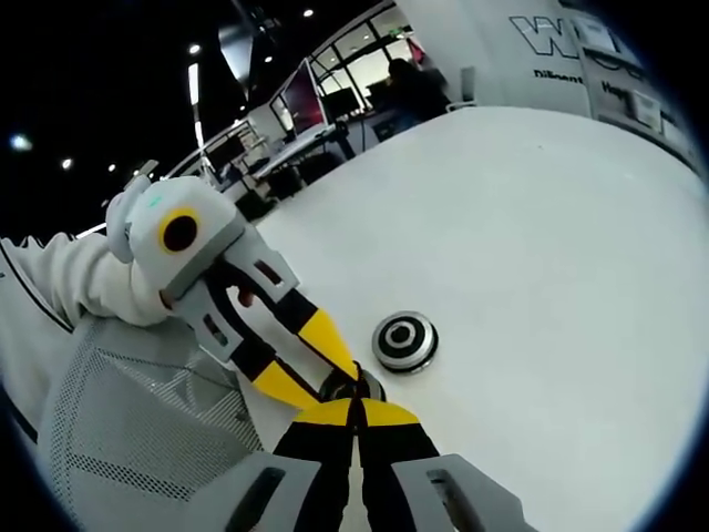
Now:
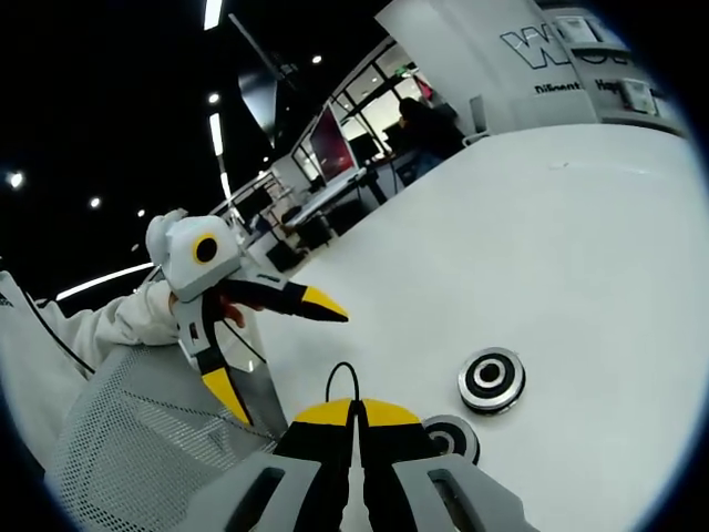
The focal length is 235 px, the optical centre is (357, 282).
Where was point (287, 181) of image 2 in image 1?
[262, 130]
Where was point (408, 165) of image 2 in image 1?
[386, 123]
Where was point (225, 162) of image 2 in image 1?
[200, 111]
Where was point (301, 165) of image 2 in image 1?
[279, 115]
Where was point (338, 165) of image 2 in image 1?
[308, 120]
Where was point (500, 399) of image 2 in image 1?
[406, 360]
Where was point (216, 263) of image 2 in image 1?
moved
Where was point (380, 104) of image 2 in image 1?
[368, 61]
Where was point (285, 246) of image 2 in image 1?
[255, 195]
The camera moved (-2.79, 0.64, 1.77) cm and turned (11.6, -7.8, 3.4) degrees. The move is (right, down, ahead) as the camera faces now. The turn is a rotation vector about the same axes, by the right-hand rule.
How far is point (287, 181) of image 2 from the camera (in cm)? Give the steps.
Same point in image 1: (262, 130)
Lens distortion: too large to triangulate
Depth: about 438.3 cm
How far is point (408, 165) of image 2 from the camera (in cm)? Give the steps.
Same point in image 1: (386, 123)
Lens distortion: too large to triangulate
Depth: about 183.7 cm
